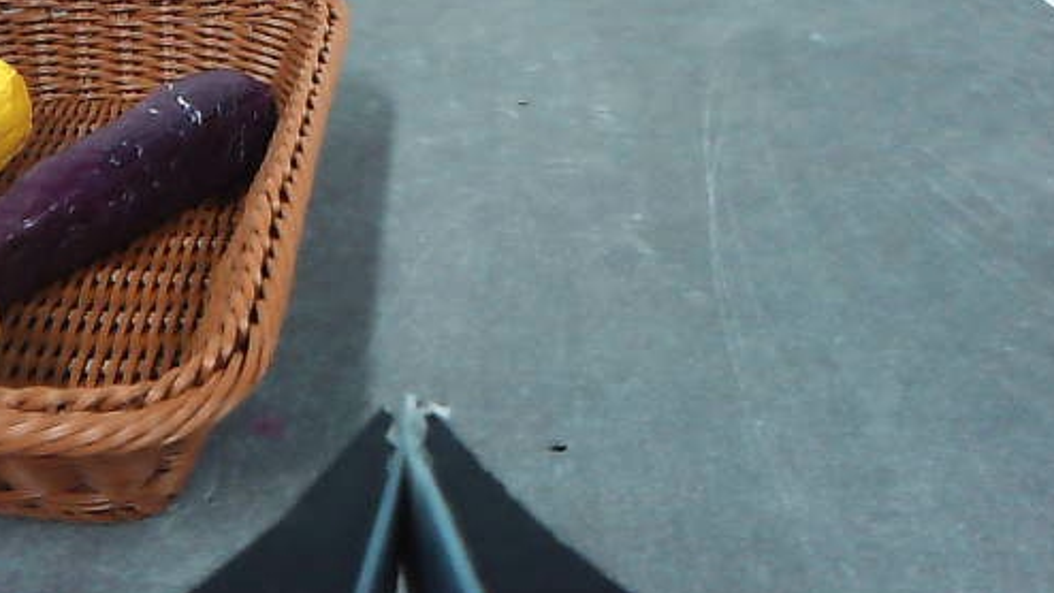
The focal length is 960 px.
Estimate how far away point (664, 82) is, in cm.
52.5
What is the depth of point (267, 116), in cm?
38.7
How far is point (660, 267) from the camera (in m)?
0.378
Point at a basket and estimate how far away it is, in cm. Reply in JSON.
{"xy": [131, 355], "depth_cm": 30.4}
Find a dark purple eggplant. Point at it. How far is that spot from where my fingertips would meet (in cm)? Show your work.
Where the fingertips would meet: pixel (415, 429), depth ≈ 13.4 cm
Dark purple eggplant: pixel (188, 146), depth ≈ 34.9 cm
Forward = object depth - fingertip depth = 34.9 - 13.4 = 21.5 cm
Right of the fingertips ≈ -8.2 cm
Down from the fingertips ≈ -6.2 cm
Distance = sqrt(forward^2 + right^2 + down^2) = sqrt(21.5^2 + (-8.2)^2 + (-6.2)^2) = 23.8 cm
